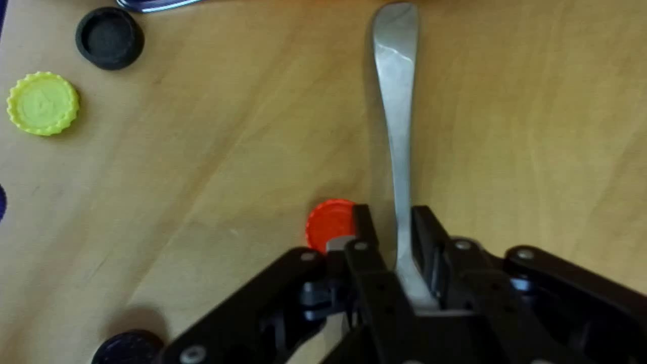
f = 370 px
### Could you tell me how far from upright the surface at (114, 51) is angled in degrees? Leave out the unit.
87

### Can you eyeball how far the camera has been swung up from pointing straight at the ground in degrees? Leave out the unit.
10

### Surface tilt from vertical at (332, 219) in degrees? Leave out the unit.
76

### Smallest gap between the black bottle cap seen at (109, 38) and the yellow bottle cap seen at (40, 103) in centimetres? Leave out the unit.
1.5

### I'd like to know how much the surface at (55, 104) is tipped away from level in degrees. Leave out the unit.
1

